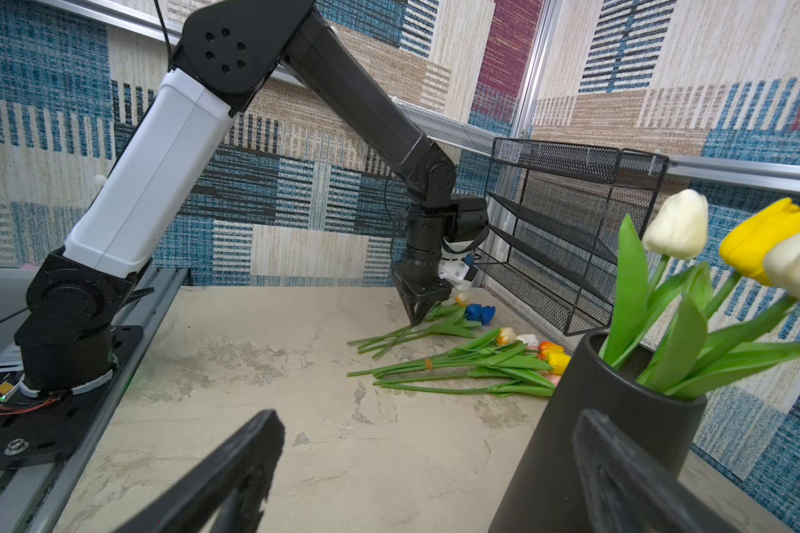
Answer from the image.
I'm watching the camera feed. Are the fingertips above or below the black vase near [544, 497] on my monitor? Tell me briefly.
The fingertips appear above the black vase near [544, 497] in the image.
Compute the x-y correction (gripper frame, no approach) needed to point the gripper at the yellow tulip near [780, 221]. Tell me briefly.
Move the gripper 19.3 cm right and 2.9 cm up.
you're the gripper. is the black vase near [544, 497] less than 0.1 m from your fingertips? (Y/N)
N
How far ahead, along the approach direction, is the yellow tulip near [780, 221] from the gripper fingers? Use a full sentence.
The approach-axis offset between the TCP and the yellow tulip near [780, 221] is 9.3 cm.
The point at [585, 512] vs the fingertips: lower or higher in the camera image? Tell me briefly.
In the camera image, the point at [585, 512] appears lower than the fingertips.
